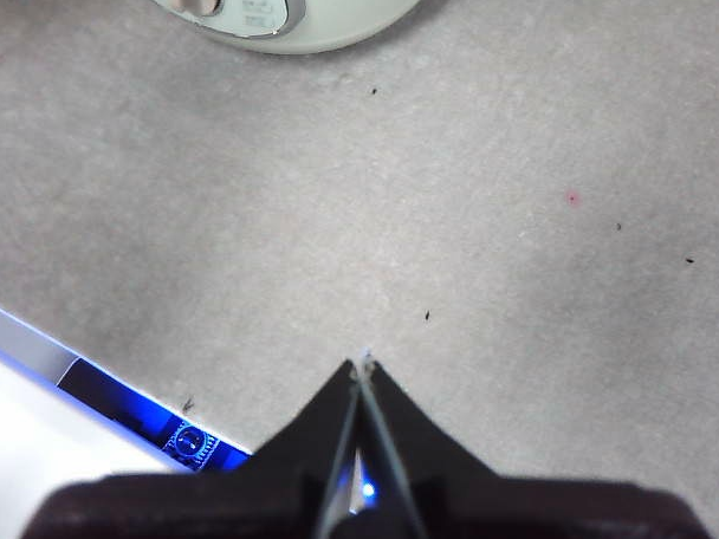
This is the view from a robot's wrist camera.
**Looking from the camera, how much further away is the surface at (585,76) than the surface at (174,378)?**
approx. 5.3 cm

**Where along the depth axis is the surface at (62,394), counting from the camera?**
approx. 34.0 cm

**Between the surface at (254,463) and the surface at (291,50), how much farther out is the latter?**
approx. 27.9 cm

